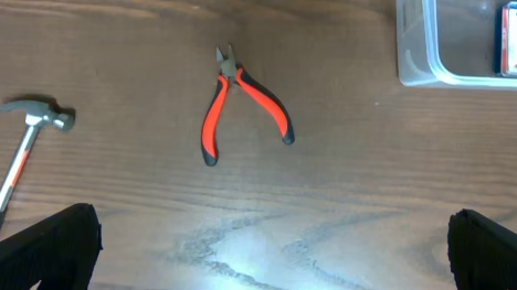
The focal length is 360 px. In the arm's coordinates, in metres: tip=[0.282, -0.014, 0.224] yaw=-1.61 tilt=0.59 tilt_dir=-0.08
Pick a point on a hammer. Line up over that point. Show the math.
Hammer: pixel (43, 116)
Going straight down, the gripper lands at: (267, 169)
Error right in the picture ≈ -0.199 m
Error up in the picture ≈ 0.045 m
Picture right, in the arm's axes = (cos(yaw), sin(yaw)) = (cos(-1.61), sin(-1.61)) = (-0.039, -0.999)
Picture up, in the arm's axes = (-sin(yaw), cos(yaw)) = (0.999, -0.039)
Move = error right · picture right + error up · picture up = -0.199 · (-0.039, -0.999) + 0.045 · (0.999, -0.039) = (0.053, 0.197) m
Target = tip + move = (0.282, -0.014) + (0.053, 0.197) = (0.335, 0.183) m
Length of the move = √(0.053² + 0.197²) = 0.204 m
Already lined up (within 0.02 m)? 0.204 ≥ 0.02, so no
